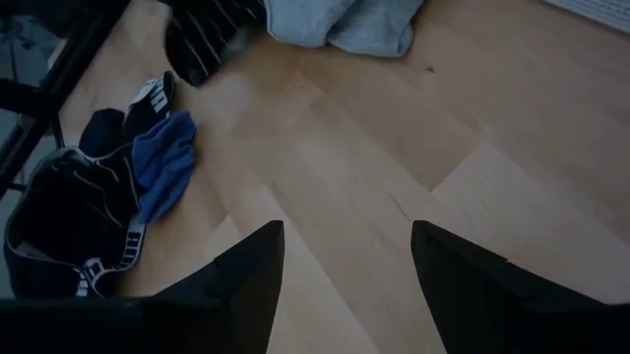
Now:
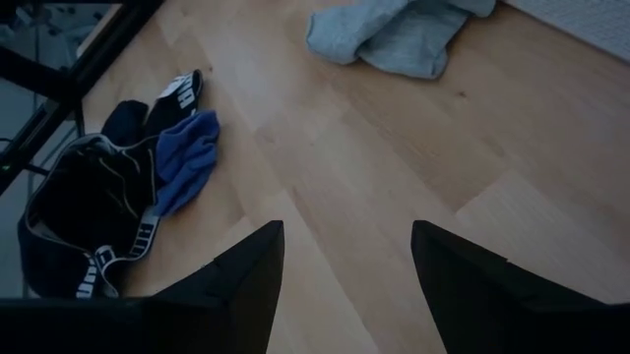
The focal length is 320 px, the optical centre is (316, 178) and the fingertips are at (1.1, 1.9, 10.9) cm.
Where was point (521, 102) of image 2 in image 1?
[488, 72]
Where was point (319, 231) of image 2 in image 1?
[301, 223]
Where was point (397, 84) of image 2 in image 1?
[365, 66]
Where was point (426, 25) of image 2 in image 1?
[388, 1]
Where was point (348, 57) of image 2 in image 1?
[317, 42]
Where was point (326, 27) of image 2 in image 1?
[290, 14]
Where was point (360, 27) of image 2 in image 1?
[325, 12]
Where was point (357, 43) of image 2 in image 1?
[325, 28]
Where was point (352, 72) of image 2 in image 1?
[321, 59]
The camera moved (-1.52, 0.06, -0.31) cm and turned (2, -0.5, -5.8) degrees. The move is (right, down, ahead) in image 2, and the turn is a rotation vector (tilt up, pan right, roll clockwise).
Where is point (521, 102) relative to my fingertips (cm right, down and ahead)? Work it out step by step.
In image 1: (488, 72)
Lens distortion: small
With the camera's turn undone = (488, 72) rotated by (-2, 0.5, 5.8) degrees = (499, 102)
Shift in x = 499 - 521 = -22 px
Pixels from centre = 499 - 316 = 183 px
Depth = (focal length * move right - pixels from centre * move ahead) / shift = (320 * (-1.52) - 183 * (-0.31)) / (-22) = (-486.4 - (-56.73)) / (-22) = -429.67 / (-22) = 19.5 cm
Right of the camera = (x - centre x) * depth / focal length = (521 - 316) * 19.5 / 320 = 12.5 cm
Down from the camera = (y - centre y) * depth / focal length = (102 - 178) * 19.5 / 320 = -4.6 cm
Offset = (right, down, depth) - fingertips = (12.5, -4.6, 19.5) - (1.1, 1.9, 10.9) = (11.4, -6.5, 8.6) cm
If I closed now, would that point be between the fingertips? no
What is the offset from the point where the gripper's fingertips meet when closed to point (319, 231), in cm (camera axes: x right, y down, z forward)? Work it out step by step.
In image 1: (301, 223)
Lens distortion: small
With the camera's turn undone = (301, 223) rotated by (-2, 0.5, 5.8) degrees = (299, 233)
Shift in x = 299 - 319 = -20 px
Pixels from centre = 299 - 316 = -17 px
Depth = (focal length * move right - pixels from centre * move ahead) / shift = (320 * (-1.52) - (-17) * (-0.31)) / (-20) = (-486.4 - 5.27) / (-20) = -491.67 / (-20) = 24.6 cm
Right of the camera = (x - centre x) * depth / focal length = (319 - 316) * 24.6 / 320 = 0.2 cm
Down from the camera = (y - centre y) * depth / focal length = (231 - 178) * 24.6 / 320 = 4.1 cm
Offset = (right, down, depth) - fingertips = (0.2, 4.1, 24.6) - (1.1, 1.9, 10.9) = (-0.9, 2.2, 13.7) cm
If I closed now, would that point be between the fingertips? no
